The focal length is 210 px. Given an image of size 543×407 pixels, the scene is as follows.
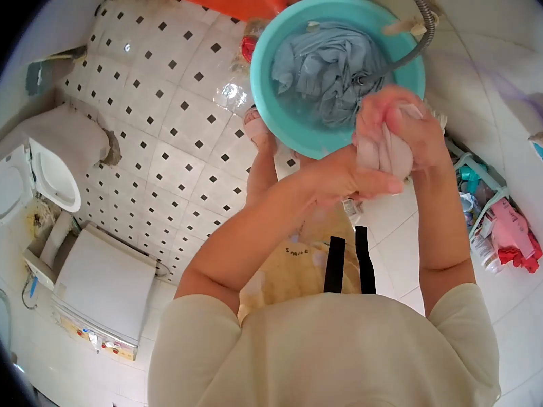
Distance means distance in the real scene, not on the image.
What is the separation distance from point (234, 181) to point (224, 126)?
317 mm

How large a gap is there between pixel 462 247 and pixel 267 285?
34.5 cm

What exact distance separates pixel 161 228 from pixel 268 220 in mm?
1317

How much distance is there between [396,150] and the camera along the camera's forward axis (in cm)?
17.2

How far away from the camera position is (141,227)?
1316mm

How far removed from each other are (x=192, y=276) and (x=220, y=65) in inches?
32.47

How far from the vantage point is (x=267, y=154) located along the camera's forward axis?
0.836 metres

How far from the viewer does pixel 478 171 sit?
1.332 ft

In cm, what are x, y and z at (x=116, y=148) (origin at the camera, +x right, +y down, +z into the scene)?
(-89.5, -31.4, 91.9)

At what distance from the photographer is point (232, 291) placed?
27.4cm

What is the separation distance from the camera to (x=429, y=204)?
214 millimetres

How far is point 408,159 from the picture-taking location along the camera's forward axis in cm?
17.4

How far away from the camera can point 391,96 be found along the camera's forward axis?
0.494 feet

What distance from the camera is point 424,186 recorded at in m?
0.210

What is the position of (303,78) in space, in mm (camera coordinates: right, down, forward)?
(67, -288, 416)

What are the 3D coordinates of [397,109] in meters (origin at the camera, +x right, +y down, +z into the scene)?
(0.109, -0.085, 0.146)
